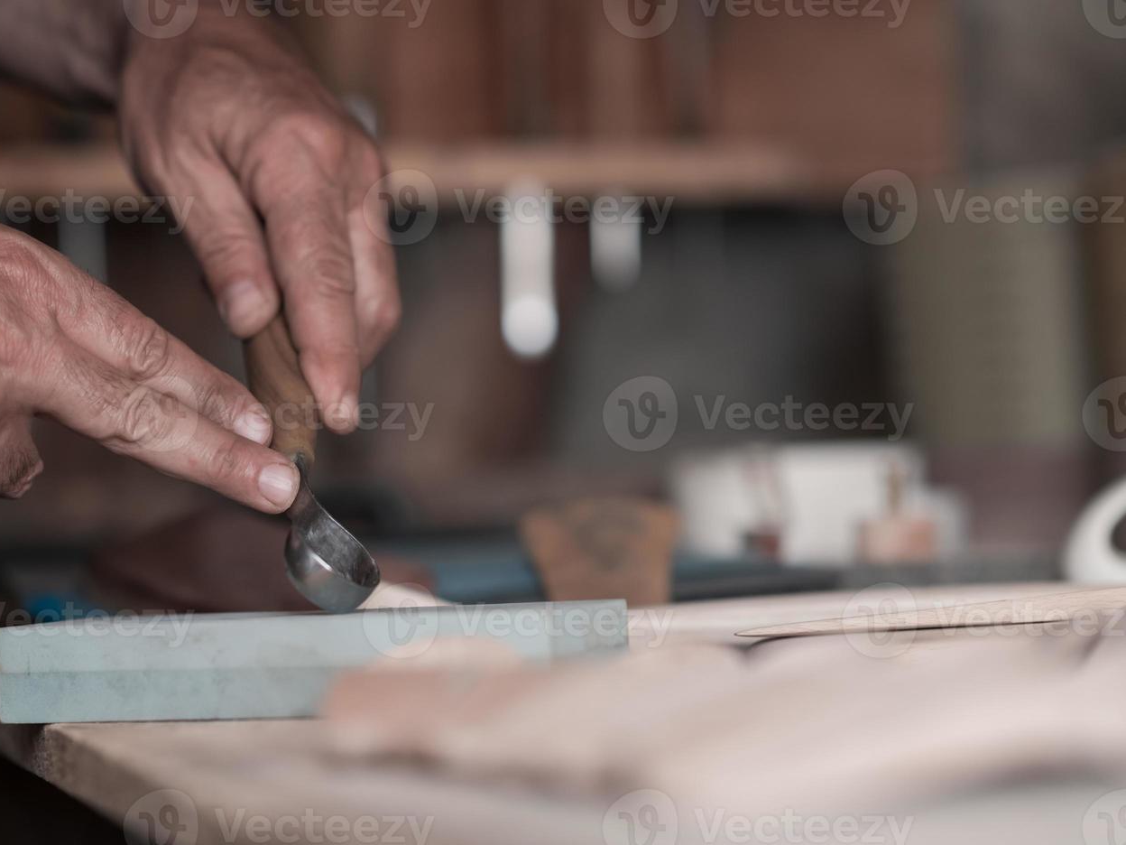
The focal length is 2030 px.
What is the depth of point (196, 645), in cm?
60.1
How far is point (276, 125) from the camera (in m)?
0.851
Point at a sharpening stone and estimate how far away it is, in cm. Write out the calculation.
Position in the image: (256, 658)
Edges: (2, 679), (622, 621)
Size in pixels = √((622 - 2)² + (679 - 621)²) = 623 px
True size ≈ 18.5 cm
Depth = focal length · true size / size in pixels = 2030 · 18.5 / 623 = 60.3 cm
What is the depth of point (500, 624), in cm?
60.2
